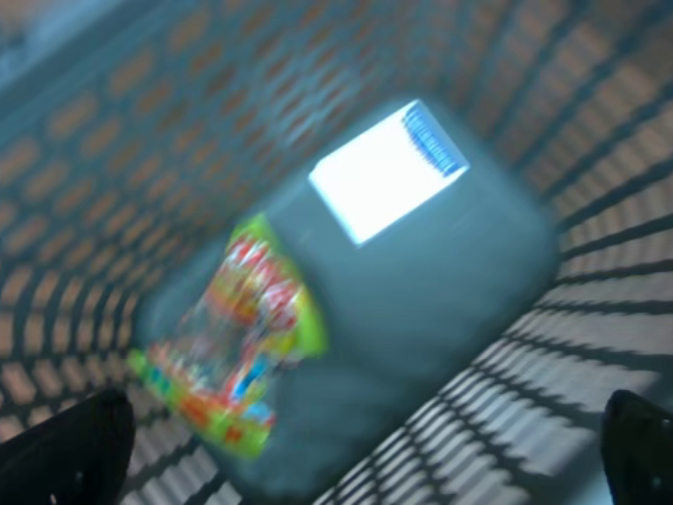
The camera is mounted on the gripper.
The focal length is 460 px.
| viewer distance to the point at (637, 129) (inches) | 10.3 |
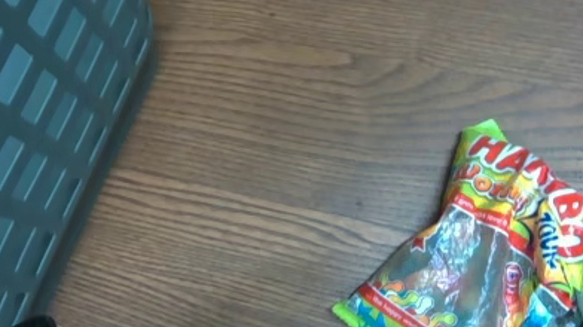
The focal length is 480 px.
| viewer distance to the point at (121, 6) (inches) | 11.4 |
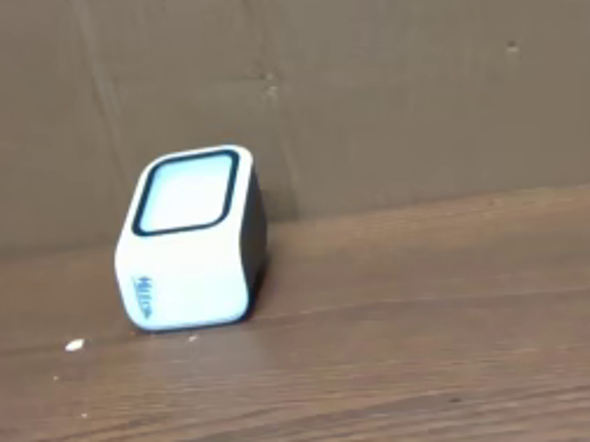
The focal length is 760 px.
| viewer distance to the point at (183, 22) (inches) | 24.3 |
